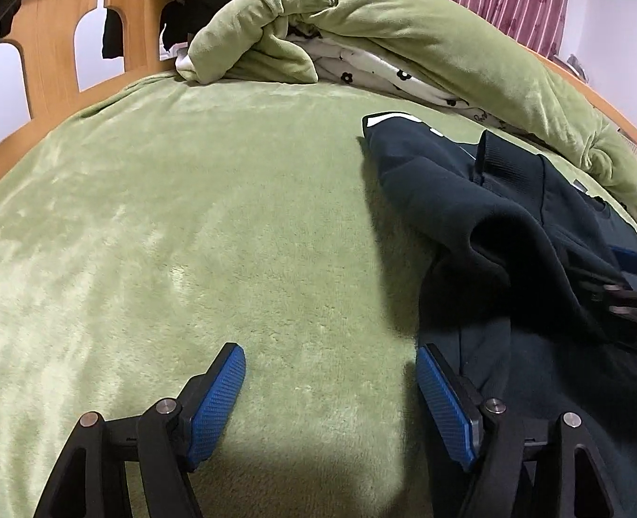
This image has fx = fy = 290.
### Is point column 221, row 363 located more distant from the camera compared to point column 291, row 285? True or false?
false

### Determine the distance from point column 353, row 422 to point column 527, row 190. I need it in millimeters.
about 197 mm

### Depth comparison between point column 437, row 293 and point column 353, row 422: which is farther?
point column 437, row 293

### How far back from the lens is point column 340, row 449, in millimeters?
about 89 mm

### What distance separates point column 291, row 285 from point column 437, row 293, in millimeters?
about 74 mm

### Camera-to-point column 527, row 190 range, in millimeters?
about 171 mm

### Report the depth value at point column 456, row 312. I need it in millimeters.
about 130 mm

